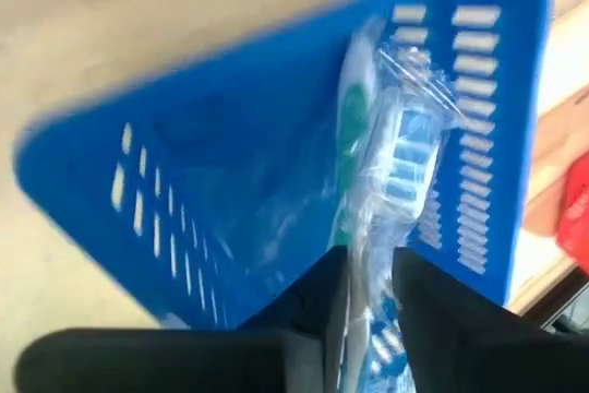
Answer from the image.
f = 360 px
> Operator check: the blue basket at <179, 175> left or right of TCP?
The answer is left.
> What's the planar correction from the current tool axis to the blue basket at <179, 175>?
It's 6.3 centimeters to the left and 2.3 centimeters up in the gripper's frame.
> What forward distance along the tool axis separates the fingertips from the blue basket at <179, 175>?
It's 1.3 centimeters.
